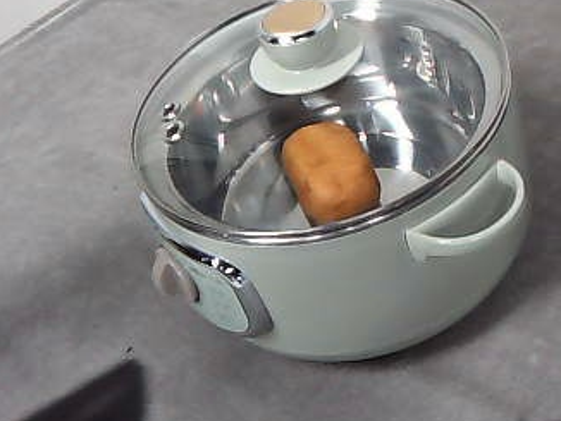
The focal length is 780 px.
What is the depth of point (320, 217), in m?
0.497
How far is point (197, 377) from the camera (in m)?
0.523
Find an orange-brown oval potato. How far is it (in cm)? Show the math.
Pixel: (327, 167)
Opposite edges: (293, 188), (366, 154)
Apparent size = √((366 - 293)² + (188 - 154)²) = 81 px
Real size ≈ 5.3 cm
Depth = focal length × real size / apparent size = 780 × 5.3 / 81 = 51.0 cm
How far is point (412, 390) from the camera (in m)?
0.480
